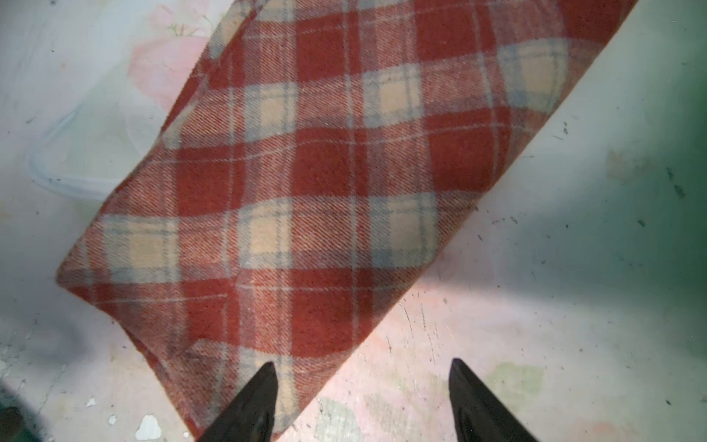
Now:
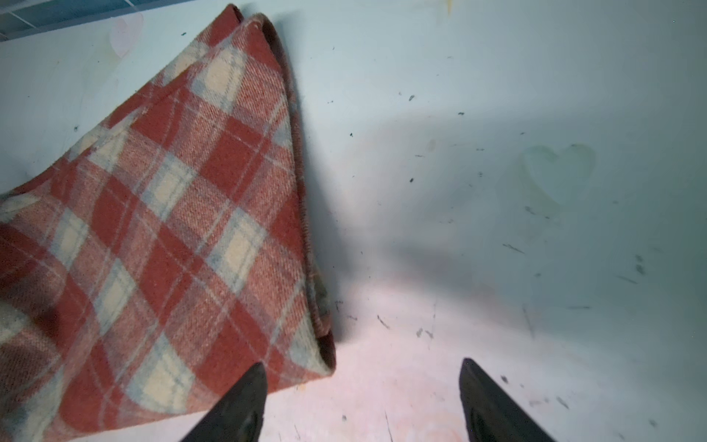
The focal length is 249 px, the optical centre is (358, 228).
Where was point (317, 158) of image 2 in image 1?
hidden
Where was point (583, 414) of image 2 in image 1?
[525, 224]
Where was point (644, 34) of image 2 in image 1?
out of view
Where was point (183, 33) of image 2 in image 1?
out of view
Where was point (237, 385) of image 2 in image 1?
on the gripper
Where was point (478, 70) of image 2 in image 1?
out of view
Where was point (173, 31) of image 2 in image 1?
out of view
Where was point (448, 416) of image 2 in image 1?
on the gripper
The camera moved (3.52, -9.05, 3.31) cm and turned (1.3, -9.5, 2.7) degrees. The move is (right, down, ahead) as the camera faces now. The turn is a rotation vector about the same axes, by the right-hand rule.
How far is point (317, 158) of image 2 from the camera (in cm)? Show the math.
In image 1: hidden, so can't triangulate
Depth ≈ 18.2 cm
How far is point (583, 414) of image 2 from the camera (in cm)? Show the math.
In image 1: (525, 224)
Lens distortion: small, but non-square pixels can throw off triangulation
Depth ≈ 12.1 cm
